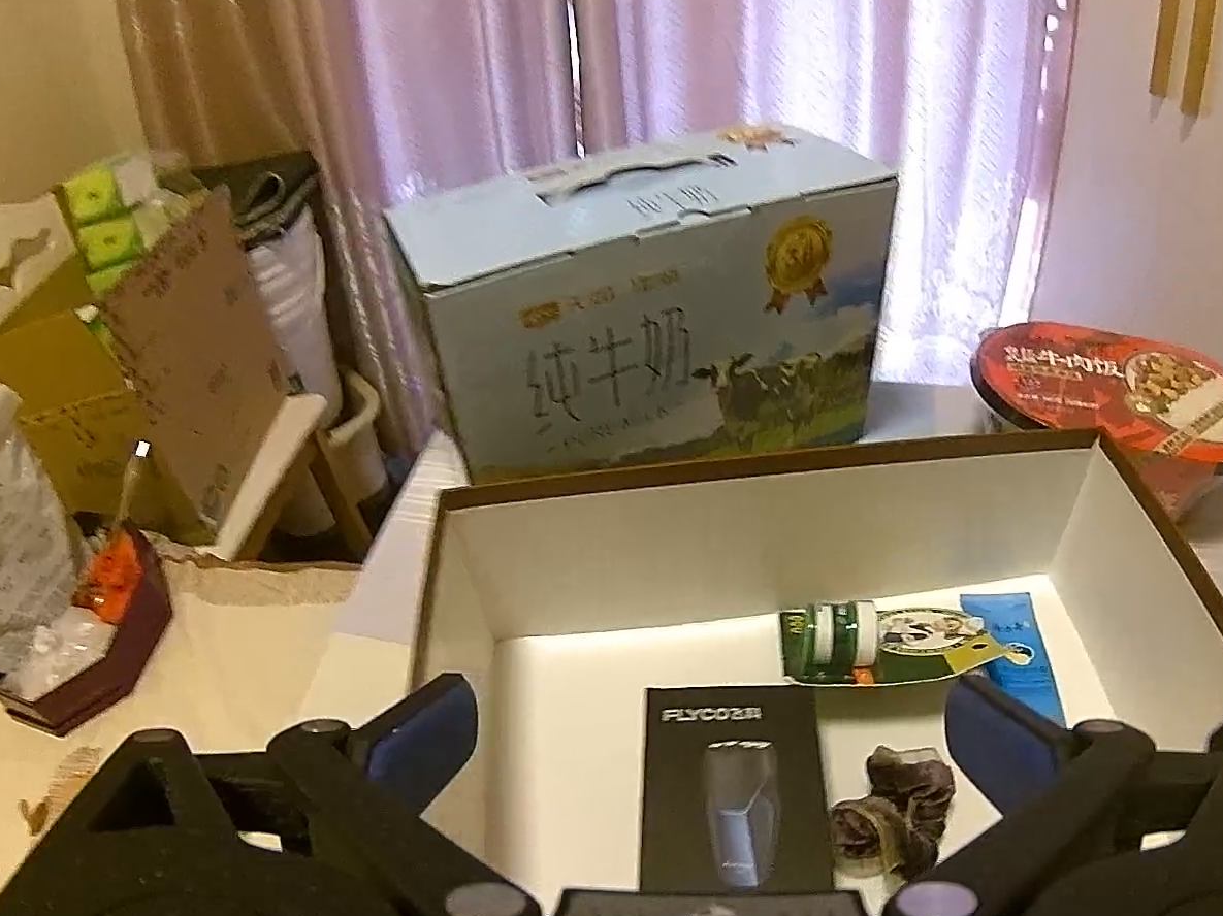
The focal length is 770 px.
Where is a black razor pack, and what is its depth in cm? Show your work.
Position in the image: (733, 790)
Edge pixels: (643, 790), (824, 788)
Apparent span = √((824 − 643)² + (790 − 788)²) = 181 px
Actual span ≈ 7.6 cm
Depth = focal length × actual span / apparent span = 770 × 7.6 / 181 = 32.3 cm
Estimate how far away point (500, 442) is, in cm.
37.9
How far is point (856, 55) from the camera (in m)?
1.088
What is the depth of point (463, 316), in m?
0.327
